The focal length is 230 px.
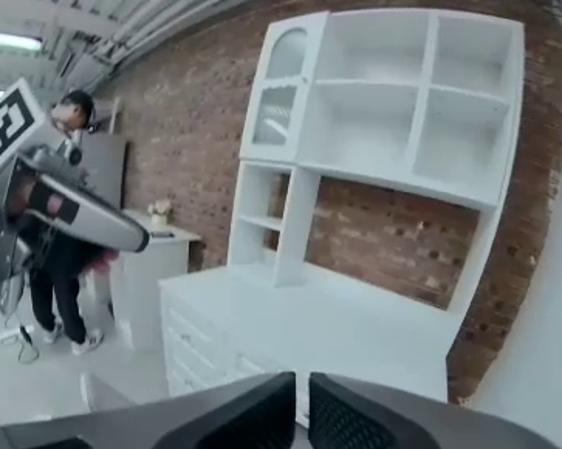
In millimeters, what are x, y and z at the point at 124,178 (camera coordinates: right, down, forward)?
(-1820, -568, 2497)

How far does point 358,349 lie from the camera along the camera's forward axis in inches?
24.24

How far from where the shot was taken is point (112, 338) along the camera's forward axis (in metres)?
1.395

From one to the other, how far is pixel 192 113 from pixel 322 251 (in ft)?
4.911

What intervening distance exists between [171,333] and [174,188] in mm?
1390

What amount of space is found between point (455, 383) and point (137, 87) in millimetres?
3822

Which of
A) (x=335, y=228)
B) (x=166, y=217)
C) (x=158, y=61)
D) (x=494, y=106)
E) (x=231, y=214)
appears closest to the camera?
(x=494, y=106)

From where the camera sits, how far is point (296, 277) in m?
1.101

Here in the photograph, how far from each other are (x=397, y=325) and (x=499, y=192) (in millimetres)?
579

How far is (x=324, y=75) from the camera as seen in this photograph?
0.881m

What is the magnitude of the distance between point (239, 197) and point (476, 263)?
979 mm

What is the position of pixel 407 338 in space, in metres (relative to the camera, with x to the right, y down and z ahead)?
(0.444, 0.393, 0.680)

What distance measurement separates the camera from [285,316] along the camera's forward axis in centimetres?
75.5

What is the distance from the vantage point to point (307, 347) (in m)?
0.606

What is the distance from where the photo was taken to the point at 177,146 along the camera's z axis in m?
1.883

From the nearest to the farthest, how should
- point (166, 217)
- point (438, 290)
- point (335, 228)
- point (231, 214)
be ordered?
point (438, 290) < point (335, 228) < point (231, 214) < point (166, 217)

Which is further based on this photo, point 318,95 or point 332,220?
point 332,220

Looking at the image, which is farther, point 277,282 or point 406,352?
point 277,282

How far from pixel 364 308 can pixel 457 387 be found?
0.668 m

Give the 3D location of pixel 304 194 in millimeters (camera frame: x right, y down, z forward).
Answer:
(98, -131, 998)

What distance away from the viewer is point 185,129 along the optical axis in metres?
1.819

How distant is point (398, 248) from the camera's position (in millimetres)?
964

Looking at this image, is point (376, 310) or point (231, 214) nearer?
point (376, 310)
